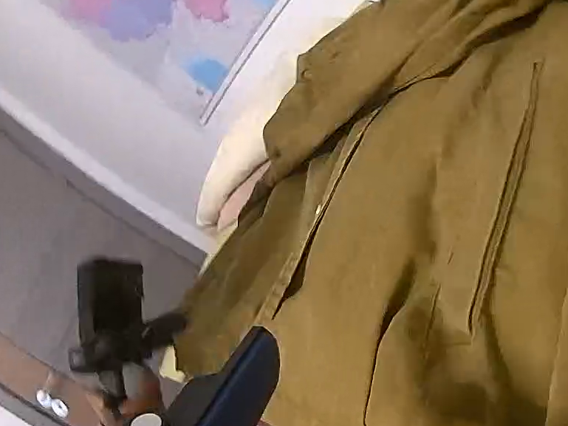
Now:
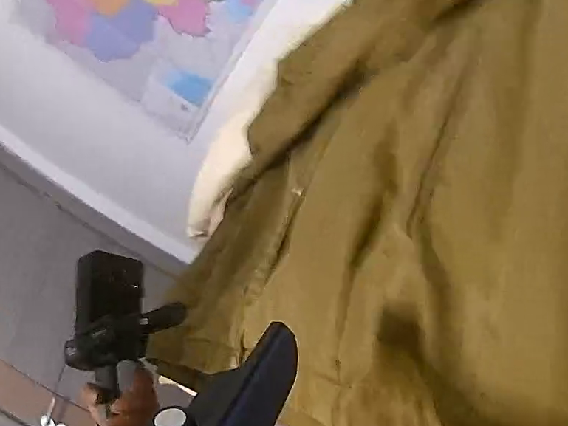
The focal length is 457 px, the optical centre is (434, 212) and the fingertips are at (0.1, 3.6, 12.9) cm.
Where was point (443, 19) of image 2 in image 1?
[485, 40]
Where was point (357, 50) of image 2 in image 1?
[388, 64]
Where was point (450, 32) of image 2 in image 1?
[492, 55]
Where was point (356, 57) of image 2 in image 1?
[386, 72]
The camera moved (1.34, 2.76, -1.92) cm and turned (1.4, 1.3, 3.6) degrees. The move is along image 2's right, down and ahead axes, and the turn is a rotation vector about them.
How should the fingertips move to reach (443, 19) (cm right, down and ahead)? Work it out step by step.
Match in image 1: (485, 40)
Lens distortion: too large to triangulate
Estimated depth ~ 27.3 cm
Right of the camera ~ 0.6 cm
Down from the camera ~ -12.3 cm
Offset = (right, down, depth) - fingertips = (0.6, -12.3, 27.3) - (0.1, 3.6, 12.9) = (0.5, -15.9, 14.4) cm
Between the fingers? no
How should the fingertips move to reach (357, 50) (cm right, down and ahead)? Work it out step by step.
Match in image 1: (388, 64)
Lens distortion: too large to triangulate
Estimated depth ~ 32.2 cm
Right of the camera ~ -5.7 cm
Down from the camera ~ -12.1 cm
Offset = (right, down, depth) - fingertips = (-5.7, -12.1, 32.2) - (0.1, 3.6, 12.9) = (-5.8, -15.7, 19.3) cm
Between the fingers? no
